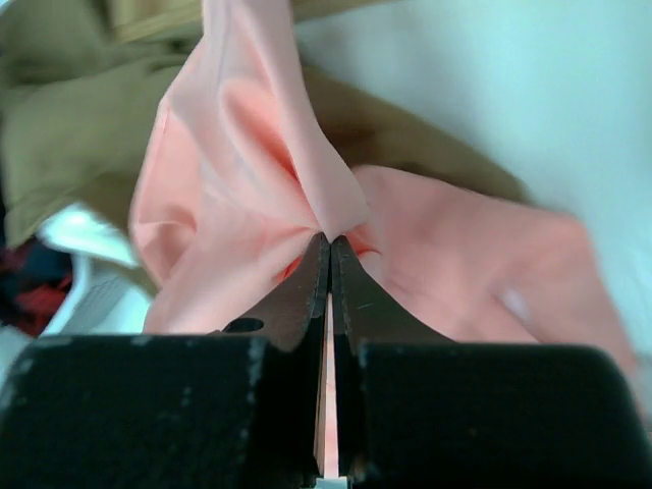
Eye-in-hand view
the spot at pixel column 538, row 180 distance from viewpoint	0.269 meters
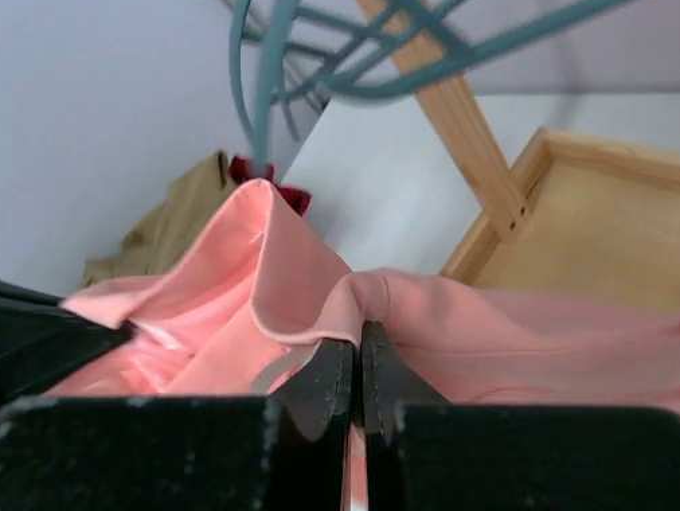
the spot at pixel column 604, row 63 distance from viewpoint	0.634 meters
